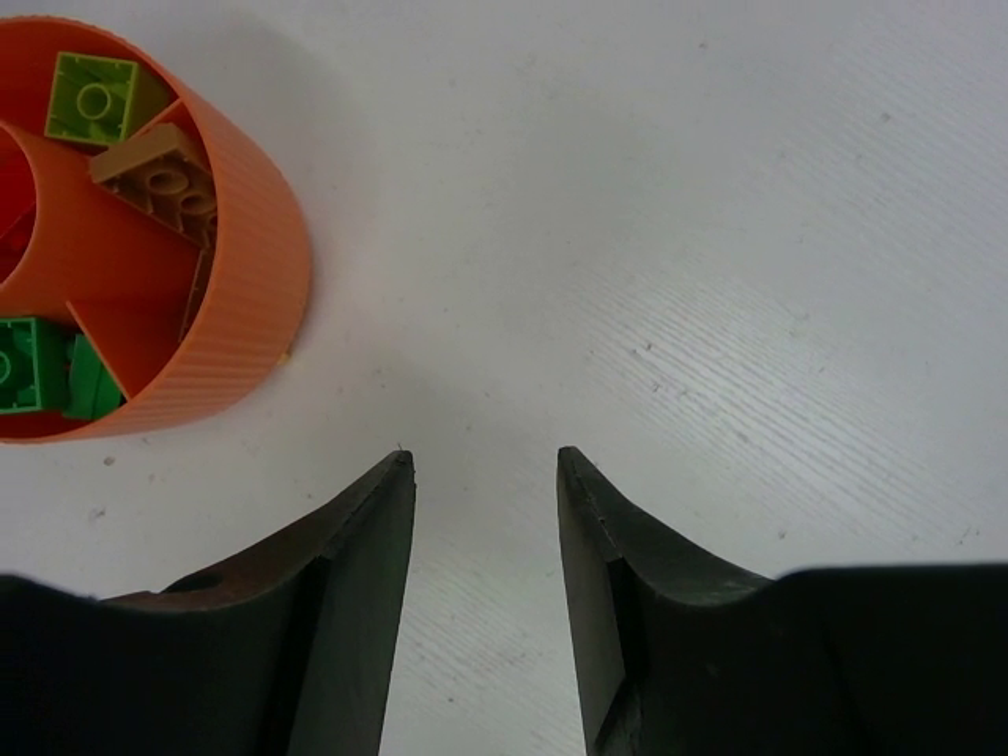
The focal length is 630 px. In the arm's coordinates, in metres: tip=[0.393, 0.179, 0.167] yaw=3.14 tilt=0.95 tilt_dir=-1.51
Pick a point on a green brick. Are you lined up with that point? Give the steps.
Green brick: pixel (96, 394)
Where the gripper would land, going straight down: (527, 447)
Error right in the image: about -0.159 m
Error up in the image: about 0.024 m
Image right, in the arm's axes = (cos(yaw), sin(yaw)) = (cos(3.14), sin(3.14)) = (-1.000, 0.002)
Image up, in the arm's axes = (-sin(yaw), cos(yaw)) = (-0.002, -1.000)
Move = error right * image right + error up * image up = -0.159 * (-1.000, 0.002) + 0.024 * (-0.002, -1.000) = (0.159, -0.024) m
New position = tip + move = (0.393, 0.179) + (0.159, -0.024) = (0.552, 0.155) m
Distance to move = sqrt(0.159^2 + (-0.024)^2) = 0.161 m
Lined up (within 0.02 m)? 0.161 >= 0.02, so no
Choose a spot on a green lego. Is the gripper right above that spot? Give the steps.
Green lego: pixel (33, 353)
Where the gripper would land, going straight down: (527, 447)
Error right in the image: about -0.161 m
Error up in the image: about 0.036 m
Image right, in the arm's axes = (cos(yaw), sin(yaw)) = (cos(3.14), sin(3.14)) = (-1.000, 0.002)
Image up, in the arm's axes = (-sin(yaw), cos(yaw)) = (-0.002, -1.000)
Move = error right * image right + error up * image up = -0.161 * (-1.000, 0.002) + 0.036 * (-0.002, -1.000) = (0.161, -0.036) m
New position = tip + move = (0.393, 0.179) + (0.161, -0.036) = (0.554, 0.143) m
Distance to move = sqrt(0.161^2 + (-0.036)^2) = 0.165 m
Lined up (within 0.02 m)? 0.165 >= 0.02, so no
